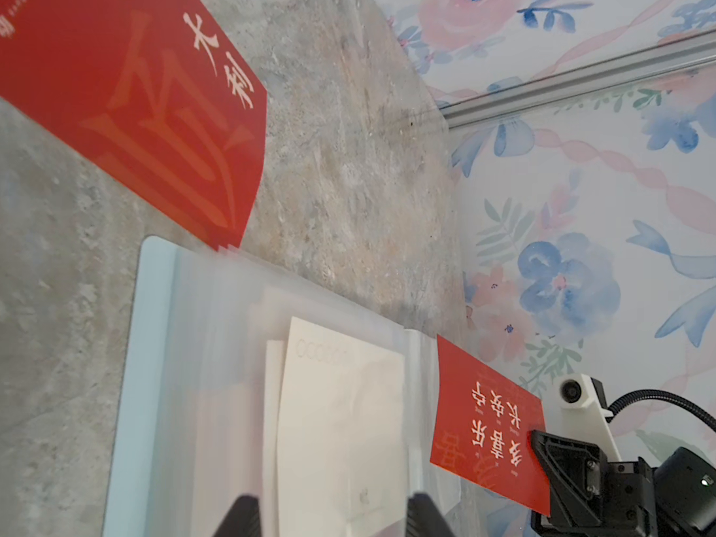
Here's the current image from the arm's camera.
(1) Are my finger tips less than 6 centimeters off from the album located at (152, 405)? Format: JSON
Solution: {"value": false}
